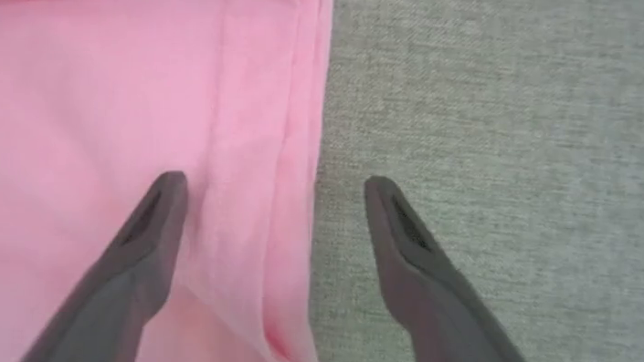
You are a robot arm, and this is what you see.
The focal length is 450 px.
Is pixel (266, 266) nearer than 3 inches to the camera or not?
Answer: No
how far is pixel (609, 347) from pixel (266, 266) in real life
In inches, please. A rough figure will do. Don't use digits.
Answer: Four inches
Pixel (395, 170): less than 8 inches from camera?
Answer: Yes
